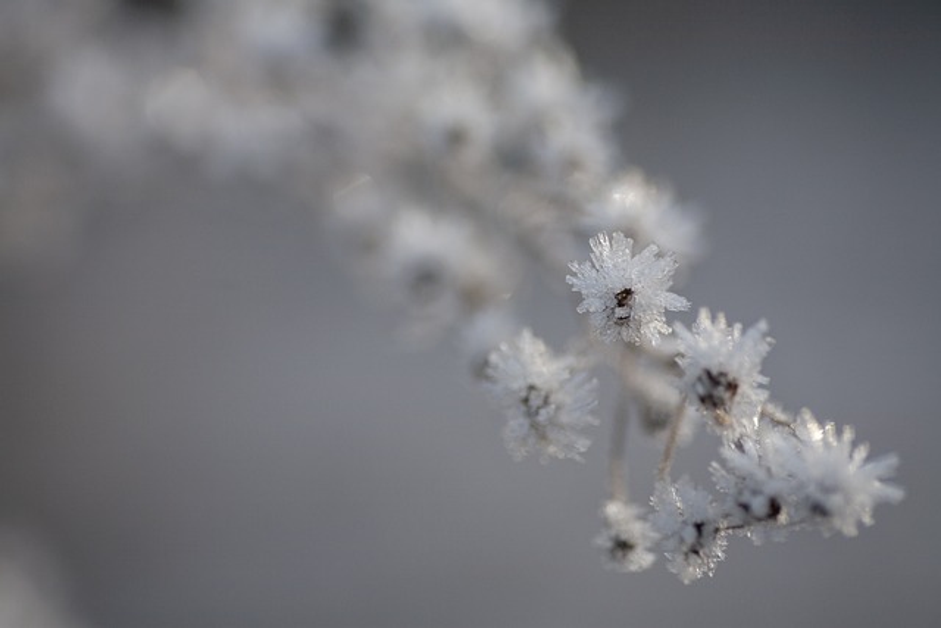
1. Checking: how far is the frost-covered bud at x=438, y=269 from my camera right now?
Around 4.2 inches.
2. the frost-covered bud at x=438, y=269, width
Roughly 0.4 inches.
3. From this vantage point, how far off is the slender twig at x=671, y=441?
I'd say 3.1 inches.
